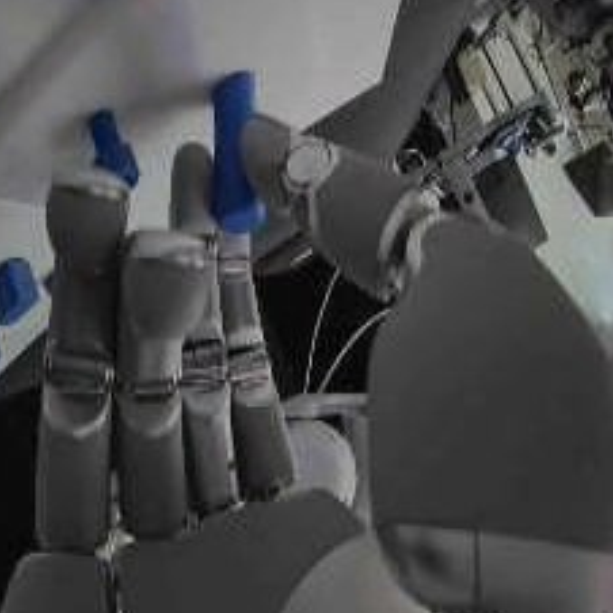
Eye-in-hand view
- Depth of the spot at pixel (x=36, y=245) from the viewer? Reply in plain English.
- I'd estimate 13.4 centimeters.
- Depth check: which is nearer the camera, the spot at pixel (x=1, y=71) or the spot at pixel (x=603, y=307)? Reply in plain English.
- It looks like the spot at pixel (x=1, y=71) is nearer.
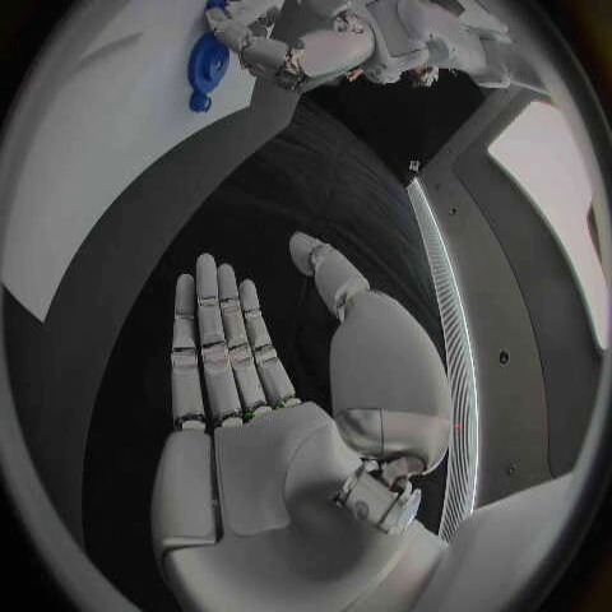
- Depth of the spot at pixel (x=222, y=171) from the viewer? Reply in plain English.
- I'd estimate 29.1 centimeters.
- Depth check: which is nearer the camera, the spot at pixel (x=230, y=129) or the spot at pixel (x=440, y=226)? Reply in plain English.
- It looks like the spot at pixel (x=230, y=129) is nearer.
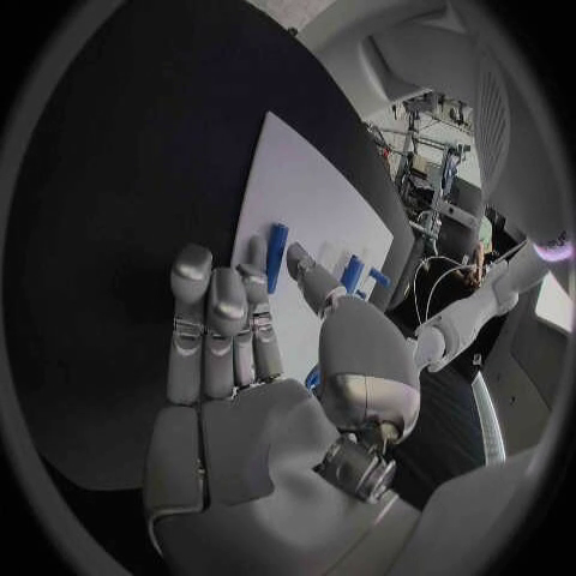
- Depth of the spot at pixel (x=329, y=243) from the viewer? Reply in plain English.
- I'd estimate 19.1 centimeters.
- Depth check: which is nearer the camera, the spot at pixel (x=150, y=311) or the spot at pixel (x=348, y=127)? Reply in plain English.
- It looks like the spot at pixel (x=150, y=311) is nearer.
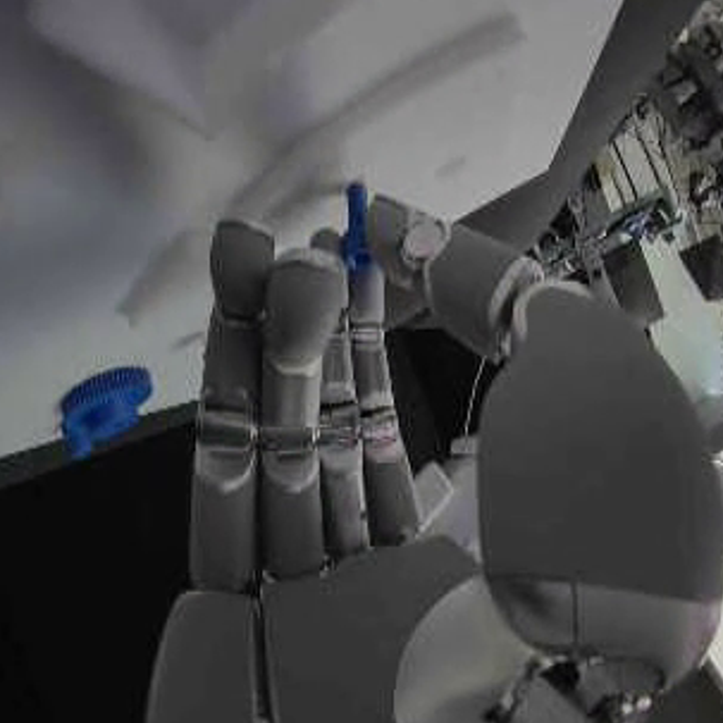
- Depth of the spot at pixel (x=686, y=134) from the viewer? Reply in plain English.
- I'd estimate 100.9 centimeters.
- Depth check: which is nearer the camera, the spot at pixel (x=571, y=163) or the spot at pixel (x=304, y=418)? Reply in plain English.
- It looks like the spot at pixel (x=304, y=418) is nearer.
